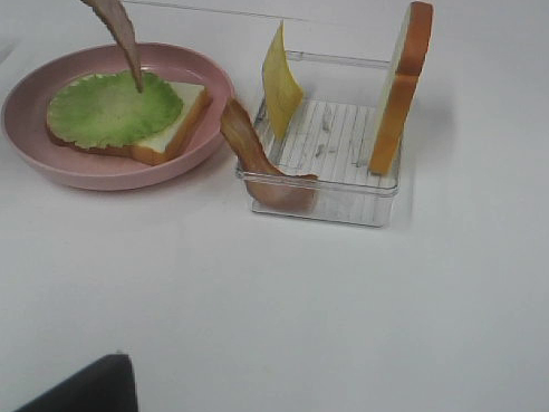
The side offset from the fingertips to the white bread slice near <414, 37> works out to 5.1 cm right.
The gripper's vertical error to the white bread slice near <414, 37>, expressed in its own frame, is 6.8 cm up.
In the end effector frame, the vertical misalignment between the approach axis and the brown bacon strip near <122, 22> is 7.8 cm up.
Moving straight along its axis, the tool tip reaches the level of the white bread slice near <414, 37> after 34.6 cm.
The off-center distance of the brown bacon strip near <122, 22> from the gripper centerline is 18.3 cm left.
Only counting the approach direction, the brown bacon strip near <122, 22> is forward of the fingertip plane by 39.9 cm.
